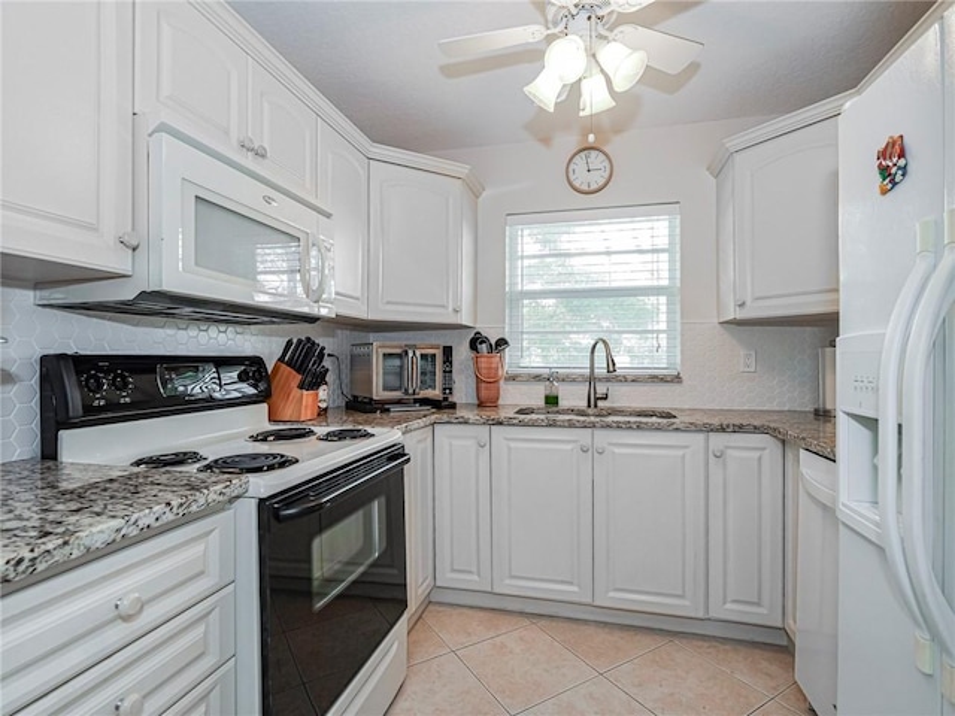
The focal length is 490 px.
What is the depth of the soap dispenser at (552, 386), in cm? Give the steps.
Opposite edges: (551, 371), (551, 407)
True size ~ 19.7 cm
Size in pixels = 407 - 371 = 36 px
Distance from the camera = focal length * true size / size in pixels = 490 * 19.7 / 36 = 268.1 cm
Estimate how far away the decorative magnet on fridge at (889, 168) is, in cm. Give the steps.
Opposite edges: (889, 136), (893, 189)
True size ~ 10.7 cm
Size in pixels = sqrt((893 - 889)**2 + (189 - 136)**2) = 53 px
Distance from the camera = focal length * true size / size in pixels = 490 * 10.7 / 53 = 98.9 cm
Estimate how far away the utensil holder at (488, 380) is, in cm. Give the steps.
Opposite edges: (488, 353), (489, 407)
True size ~ 30.0 cm
Size in pixels = sqrt((489 - 488)**2 + (407 - 353)**2) = 54 px
Distance from the camera = focal length * true size / size in pixels = 490 * 30.0 / 54 = 272.2 cm
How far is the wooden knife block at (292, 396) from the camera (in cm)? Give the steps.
Opposite edges: (277, 361), (277, 422)
True size ~ 25.4 cm
Size in pixels = 422 - 361 = 61 px
Distance from the camera = focal length * true size / size in pixels = 490 * 25.4 / 61 = 204.0 cm
